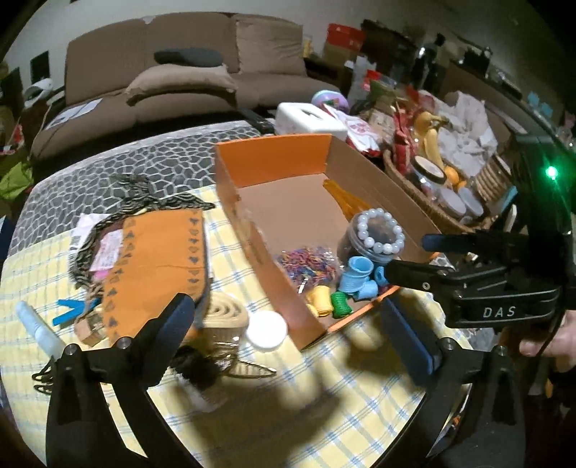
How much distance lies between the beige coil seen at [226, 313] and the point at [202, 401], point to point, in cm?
9.8 cm.

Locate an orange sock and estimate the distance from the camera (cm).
I can't see the orange sock here.

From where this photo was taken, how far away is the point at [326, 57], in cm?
165.2 cm.

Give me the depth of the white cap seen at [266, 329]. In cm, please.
21.7 cm.

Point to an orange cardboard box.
[273, 166]

